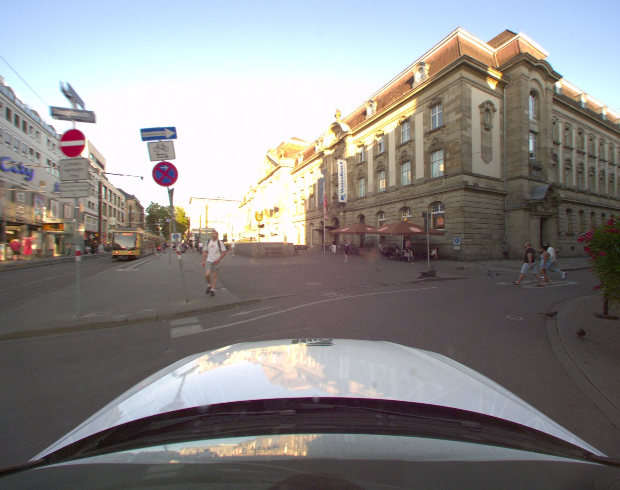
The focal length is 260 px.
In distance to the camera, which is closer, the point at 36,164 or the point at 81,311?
the point at 36,164

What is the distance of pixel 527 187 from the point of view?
23834 millimetres

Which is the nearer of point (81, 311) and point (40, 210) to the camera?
point (81, 311)

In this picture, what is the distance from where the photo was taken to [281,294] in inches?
300

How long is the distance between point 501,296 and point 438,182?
19158mm

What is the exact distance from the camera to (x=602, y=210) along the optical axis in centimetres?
3326

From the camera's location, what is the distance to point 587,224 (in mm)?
3238

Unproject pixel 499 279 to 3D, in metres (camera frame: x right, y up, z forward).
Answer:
(8.78, -1.56, 11.95)

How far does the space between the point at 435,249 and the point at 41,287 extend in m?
24.7

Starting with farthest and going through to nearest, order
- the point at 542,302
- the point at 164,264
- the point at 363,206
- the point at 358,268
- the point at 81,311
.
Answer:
the point at 363,206 → the point at 164,264 → the point at 358,268 → the point at 542,302 → the point at 81,311

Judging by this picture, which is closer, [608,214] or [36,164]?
[608,214]

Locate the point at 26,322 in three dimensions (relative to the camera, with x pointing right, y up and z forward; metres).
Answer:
(-5.40, -1.45, 4.89)

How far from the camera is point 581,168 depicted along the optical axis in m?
30.7

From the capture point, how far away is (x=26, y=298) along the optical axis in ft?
24.5

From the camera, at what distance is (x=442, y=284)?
10142mm

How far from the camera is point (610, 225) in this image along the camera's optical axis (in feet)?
10.6

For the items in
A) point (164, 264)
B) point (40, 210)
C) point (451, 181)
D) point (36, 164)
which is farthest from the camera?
point (40, 210)

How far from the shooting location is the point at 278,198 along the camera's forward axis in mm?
55269

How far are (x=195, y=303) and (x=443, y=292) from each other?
7.31 m

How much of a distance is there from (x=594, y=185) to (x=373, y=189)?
28.0 m

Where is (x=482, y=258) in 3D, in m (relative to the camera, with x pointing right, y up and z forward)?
(15.07, -1.11, 22.45)

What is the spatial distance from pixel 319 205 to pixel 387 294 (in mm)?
34051

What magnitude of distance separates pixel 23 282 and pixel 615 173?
6075 centimetres
